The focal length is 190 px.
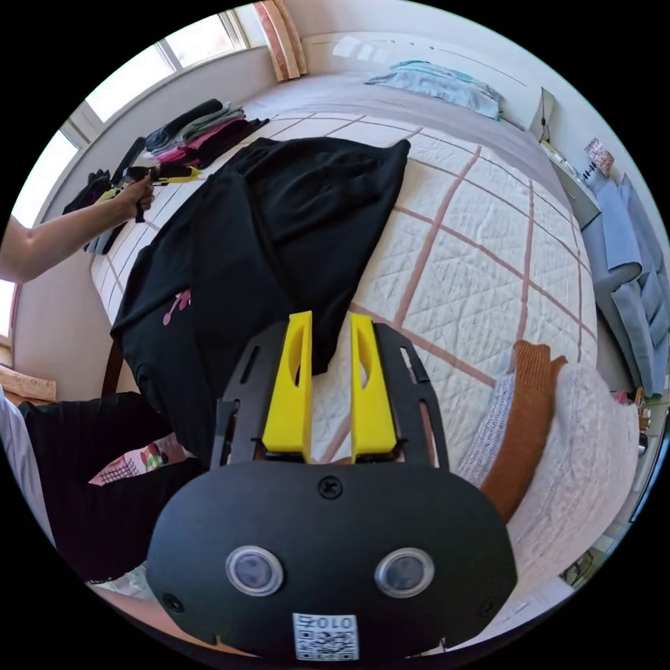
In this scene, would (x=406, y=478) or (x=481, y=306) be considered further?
(x=481, y=306)

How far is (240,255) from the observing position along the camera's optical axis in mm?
253

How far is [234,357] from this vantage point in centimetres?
23.2

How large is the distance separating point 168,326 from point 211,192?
294mm

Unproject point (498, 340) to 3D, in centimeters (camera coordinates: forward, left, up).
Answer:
(20.3, -21.7, 0.2)

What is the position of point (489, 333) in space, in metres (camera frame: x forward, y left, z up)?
(0.206, -0.203, 0.011)

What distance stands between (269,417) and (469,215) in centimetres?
38.6

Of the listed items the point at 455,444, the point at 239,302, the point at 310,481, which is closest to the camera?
the point at 310,481

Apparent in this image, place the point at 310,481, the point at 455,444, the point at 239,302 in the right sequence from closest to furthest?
the point at 310,481
the point at 455,444
the point at 239,302

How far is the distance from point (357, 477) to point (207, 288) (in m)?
0.309

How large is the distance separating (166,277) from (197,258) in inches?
3.44

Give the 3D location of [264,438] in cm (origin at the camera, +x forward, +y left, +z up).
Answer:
(6.1, 2.4, -3.4)

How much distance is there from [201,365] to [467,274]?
393 mm

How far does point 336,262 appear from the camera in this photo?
239 millimetres

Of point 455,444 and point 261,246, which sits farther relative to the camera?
point 261,246

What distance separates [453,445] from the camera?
18.7cm

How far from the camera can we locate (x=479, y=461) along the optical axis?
14.6 centimetres

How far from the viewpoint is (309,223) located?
0.252m

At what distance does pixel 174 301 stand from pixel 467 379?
0.454m

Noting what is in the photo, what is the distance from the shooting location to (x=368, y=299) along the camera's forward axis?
0.233 m

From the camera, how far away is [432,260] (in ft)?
0.763

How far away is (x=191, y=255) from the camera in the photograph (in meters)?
0.269
